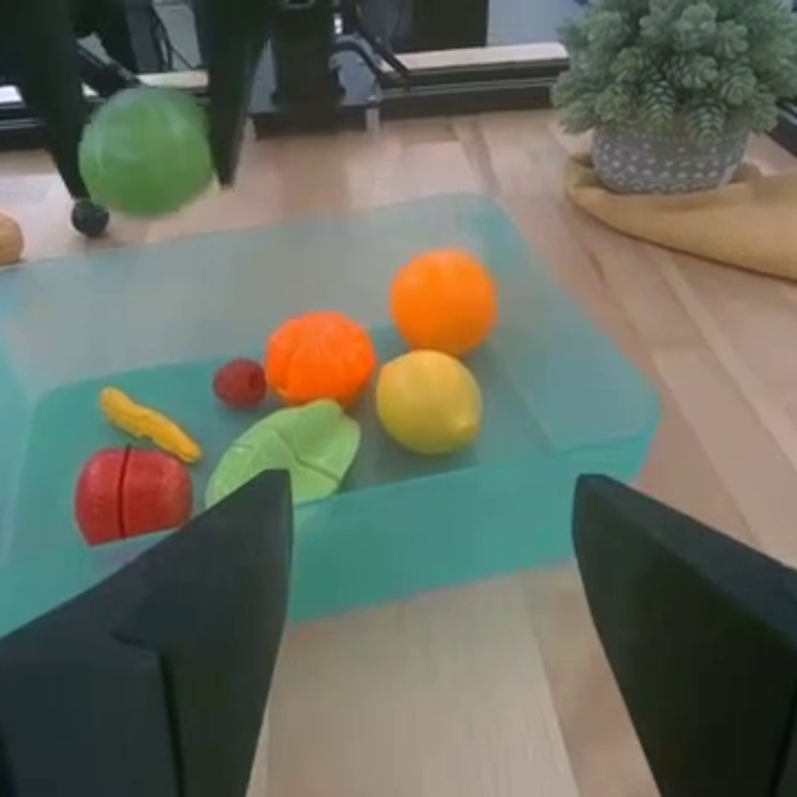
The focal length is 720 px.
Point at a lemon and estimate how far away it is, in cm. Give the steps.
Pixel: (426, 390)
Edge pixels: (377, 401), (481, 401)
Apparent size = 481 - 377 = 104 px
Physical size ≈ 4.4 cm
Depth = focal length * physical size / apparent size = 720 * 4.4 / 104 = 30.5 cm
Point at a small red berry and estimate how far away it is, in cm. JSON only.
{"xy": [237, 384], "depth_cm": 34.0}
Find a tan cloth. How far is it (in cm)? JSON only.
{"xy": [789, 224], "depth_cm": 40.9}
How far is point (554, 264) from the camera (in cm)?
43.8
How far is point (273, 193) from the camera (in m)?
0.53
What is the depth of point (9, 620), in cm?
21.2
